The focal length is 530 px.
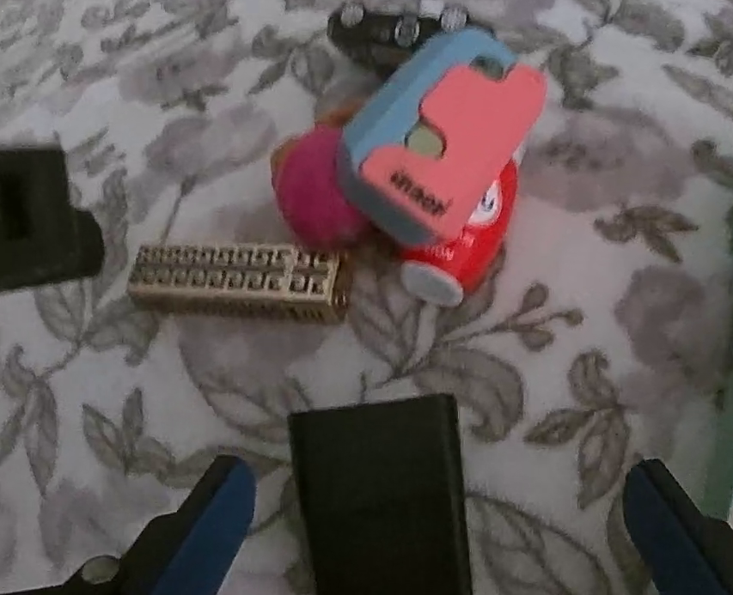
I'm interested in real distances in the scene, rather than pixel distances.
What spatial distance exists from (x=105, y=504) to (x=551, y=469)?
146 mm

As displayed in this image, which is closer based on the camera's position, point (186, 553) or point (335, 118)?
point (186, 553)

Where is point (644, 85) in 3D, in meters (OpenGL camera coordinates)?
(0.113, 0.091, -0.186)

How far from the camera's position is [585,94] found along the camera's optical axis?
190 millimetres

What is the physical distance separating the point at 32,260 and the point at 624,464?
0.148m

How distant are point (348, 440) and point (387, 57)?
0.149 m

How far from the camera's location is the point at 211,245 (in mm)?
175

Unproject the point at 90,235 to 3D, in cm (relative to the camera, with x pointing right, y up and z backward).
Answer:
(-7.7, 1.7, -13.3)

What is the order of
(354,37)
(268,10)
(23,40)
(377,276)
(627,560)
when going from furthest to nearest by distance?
(23,40) > (268,10) > (354,37) > (377,276) > (627,560)

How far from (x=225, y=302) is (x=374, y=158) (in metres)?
0.070

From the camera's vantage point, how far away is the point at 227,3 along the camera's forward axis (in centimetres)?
28.3

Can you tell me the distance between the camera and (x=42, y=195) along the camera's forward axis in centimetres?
7.3

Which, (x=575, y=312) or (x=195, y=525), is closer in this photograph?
(x=195, y=525)

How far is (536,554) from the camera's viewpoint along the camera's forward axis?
12.5 centimetres

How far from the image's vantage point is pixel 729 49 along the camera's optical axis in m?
0.188

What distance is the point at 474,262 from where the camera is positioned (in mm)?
153

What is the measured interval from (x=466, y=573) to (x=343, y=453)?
0.131 ft

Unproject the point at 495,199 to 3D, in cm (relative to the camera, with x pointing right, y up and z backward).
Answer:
(3.9, 3.0, -15.8)

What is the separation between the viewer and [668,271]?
0.152 m

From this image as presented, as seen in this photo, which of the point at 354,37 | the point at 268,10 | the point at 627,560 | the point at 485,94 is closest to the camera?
the point at 627,560

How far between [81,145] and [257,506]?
213 millimetres

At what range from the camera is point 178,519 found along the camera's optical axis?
0.286 feet

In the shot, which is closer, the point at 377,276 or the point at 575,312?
the point at 575,312
